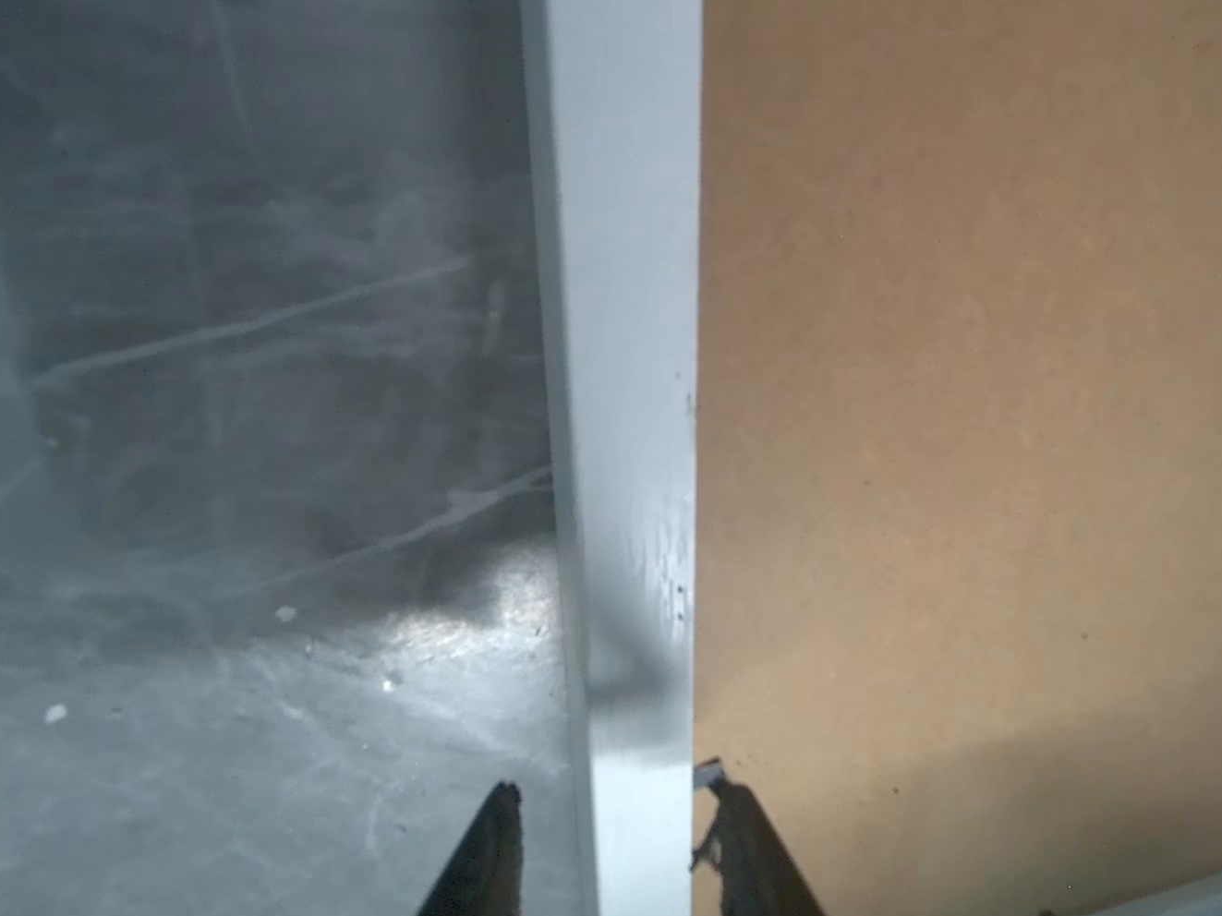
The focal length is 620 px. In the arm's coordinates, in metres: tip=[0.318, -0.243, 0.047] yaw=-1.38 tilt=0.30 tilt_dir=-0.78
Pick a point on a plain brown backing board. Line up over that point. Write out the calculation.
Plain brown backing board: at (1124, 404)
Going straight down, the gripper lands at: (597, 743)
Offset right in the picture ≈ 0.114 m
Offset up in the picture ≈ 0.050 m
Picture right, in the arm's axes = (cos(yaw), sin(yaw)) = (cos(-1.38), sin(-1.38)) = (0.190, -0.982)
Picture up, in the arm's axes = (-sin(yaw), cos(yaw)) = (0.982, 0.190)
Move = offset right * picture right + offset up * picture up = 0.114 * (0.190, -0.982) + 0.050 * (0.982, 0.190) = (0.071, -0.102) m
New position = tip + move = (0.318, -0.243) + (0.071, -0.102) = (0.389, -0.345) m
Length of the move = sqrt(0.071^2 + (-0.102)^2) = 0.124 m
Already lined up (within 0.02 m)? 0.124 >= 0.02, so no
